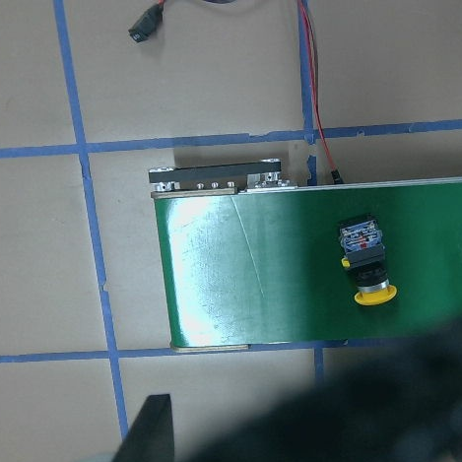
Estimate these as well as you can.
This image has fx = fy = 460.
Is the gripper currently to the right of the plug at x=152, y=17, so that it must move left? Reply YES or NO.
YES.
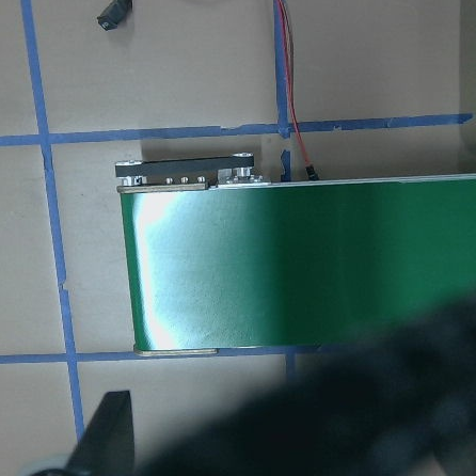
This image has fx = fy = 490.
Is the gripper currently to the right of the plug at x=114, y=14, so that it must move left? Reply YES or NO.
YES.
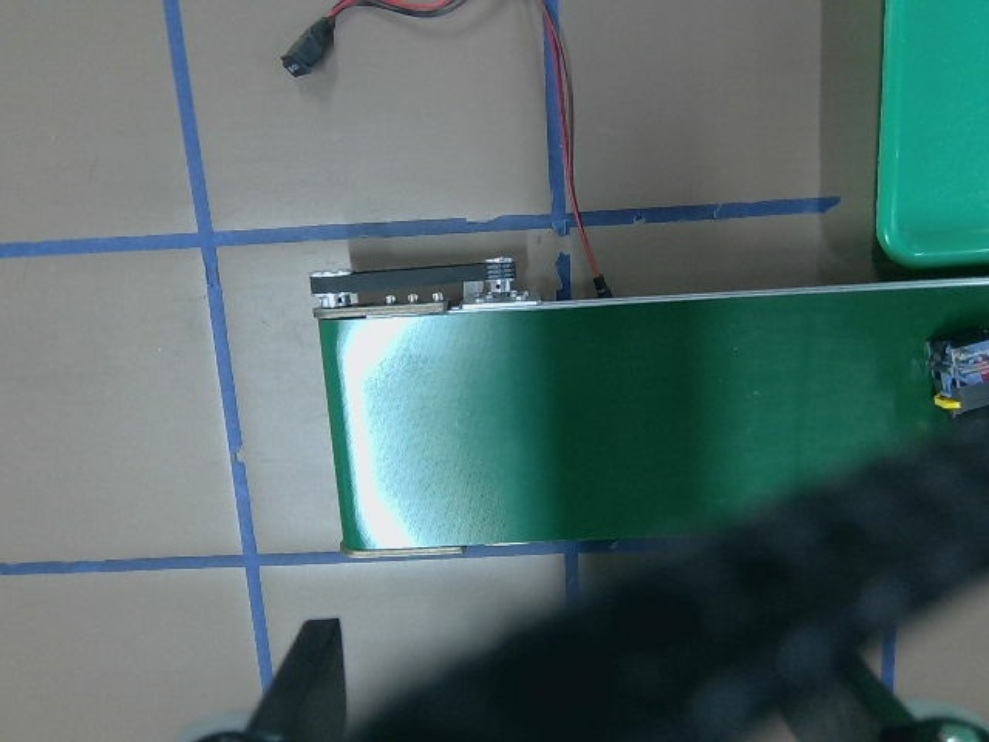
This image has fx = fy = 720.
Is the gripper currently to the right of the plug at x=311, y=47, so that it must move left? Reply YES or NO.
YES.
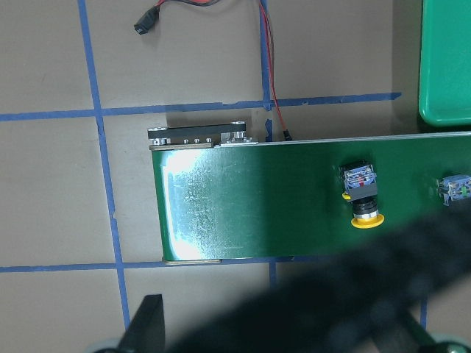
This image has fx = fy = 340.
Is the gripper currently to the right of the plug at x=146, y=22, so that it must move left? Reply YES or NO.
YES.
